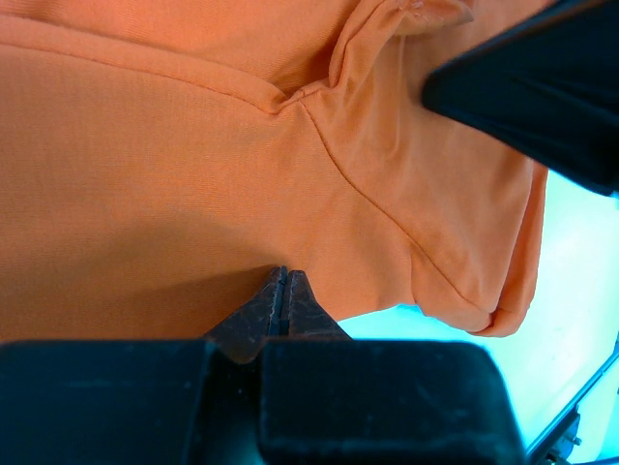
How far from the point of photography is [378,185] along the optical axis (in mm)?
158

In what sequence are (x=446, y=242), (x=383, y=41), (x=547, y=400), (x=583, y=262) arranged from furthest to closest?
(x=547, y=400) → (x=583, y=262) → (x=446, y=242) → (x=383, y=41)

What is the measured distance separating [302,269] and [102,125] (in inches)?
3.41

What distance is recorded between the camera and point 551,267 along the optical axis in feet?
1.076

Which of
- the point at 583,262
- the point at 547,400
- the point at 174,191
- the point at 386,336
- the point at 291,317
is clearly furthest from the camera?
the point at 547,400

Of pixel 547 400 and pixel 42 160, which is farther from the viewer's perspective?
pixel 547 400

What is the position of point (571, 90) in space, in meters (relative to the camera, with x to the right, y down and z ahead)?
(0.087, -0.047, 0.122)

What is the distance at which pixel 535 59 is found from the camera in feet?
0.398

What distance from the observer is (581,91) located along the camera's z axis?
12.0 centimetres

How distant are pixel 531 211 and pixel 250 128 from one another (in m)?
0.187

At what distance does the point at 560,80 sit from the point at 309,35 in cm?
8.4

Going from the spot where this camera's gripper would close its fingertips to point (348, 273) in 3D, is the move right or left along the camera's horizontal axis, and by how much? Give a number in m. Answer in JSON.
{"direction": "right", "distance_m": 0.026}

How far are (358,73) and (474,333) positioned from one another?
6.59 inches

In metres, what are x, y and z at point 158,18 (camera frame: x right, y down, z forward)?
(-0.040, -0.060, 0.104)

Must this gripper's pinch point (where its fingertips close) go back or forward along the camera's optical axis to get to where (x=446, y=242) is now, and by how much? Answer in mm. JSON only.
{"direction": "forward", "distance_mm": 33}

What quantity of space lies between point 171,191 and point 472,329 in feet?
0.601

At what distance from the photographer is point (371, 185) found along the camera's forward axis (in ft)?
0.514

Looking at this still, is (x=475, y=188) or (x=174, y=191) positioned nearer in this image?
(x=174, y=191)

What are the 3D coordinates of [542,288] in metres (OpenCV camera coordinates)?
(0.208, 0.045, 0.325)

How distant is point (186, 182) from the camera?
11.7 cm

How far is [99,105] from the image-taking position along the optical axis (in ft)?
0.324

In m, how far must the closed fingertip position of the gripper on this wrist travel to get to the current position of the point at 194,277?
0.037

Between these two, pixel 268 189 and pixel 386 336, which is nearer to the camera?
pixel 268 189

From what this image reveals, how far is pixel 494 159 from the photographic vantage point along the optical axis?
205mm

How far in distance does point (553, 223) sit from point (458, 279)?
17.5cm

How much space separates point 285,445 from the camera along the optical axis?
29mm

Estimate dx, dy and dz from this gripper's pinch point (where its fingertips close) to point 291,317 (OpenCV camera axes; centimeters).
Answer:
(0.3, 0.3, -5.5)
